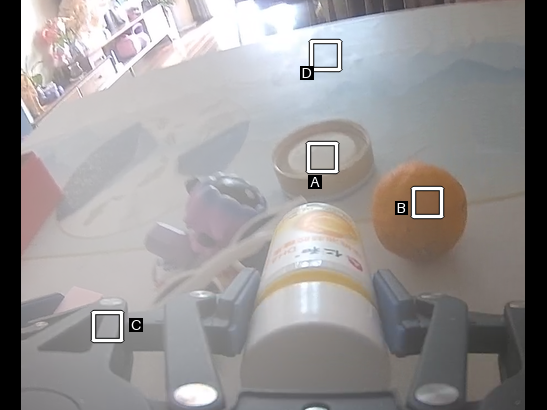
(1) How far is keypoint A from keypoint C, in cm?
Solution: About 23.9 centimetres.
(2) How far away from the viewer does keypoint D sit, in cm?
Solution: 50.9 centimetres, roughly.
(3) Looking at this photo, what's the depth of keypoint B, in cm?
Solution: That's 19.1 centimetres.
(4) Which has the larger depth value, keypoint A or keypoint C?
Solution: Probably keypoint A.
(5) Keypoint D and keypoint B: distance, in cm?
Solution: Best guess: 37.2 centimetres.
